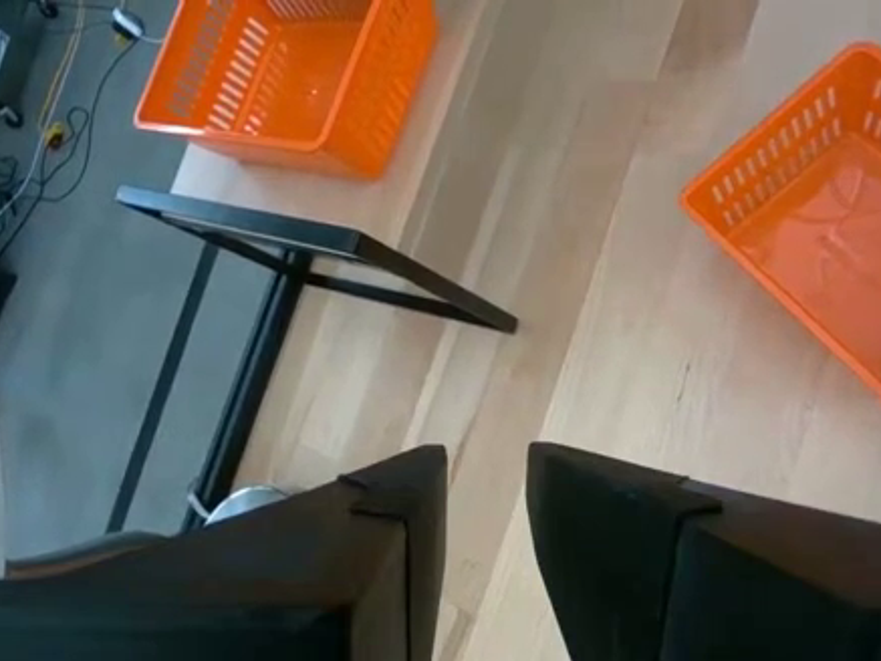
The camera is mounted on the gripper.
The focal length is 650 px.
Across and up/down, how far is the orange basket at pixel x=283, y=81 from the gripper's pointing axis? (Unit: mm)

93 mm left; 84 mm up.

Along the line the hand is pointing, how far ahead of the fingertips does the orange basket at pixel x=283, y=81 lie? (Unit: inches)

12.8 in.

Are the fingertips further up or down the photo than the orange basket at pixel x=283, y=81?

Down.

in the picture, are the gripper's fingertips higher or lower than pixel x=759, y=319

Lower.

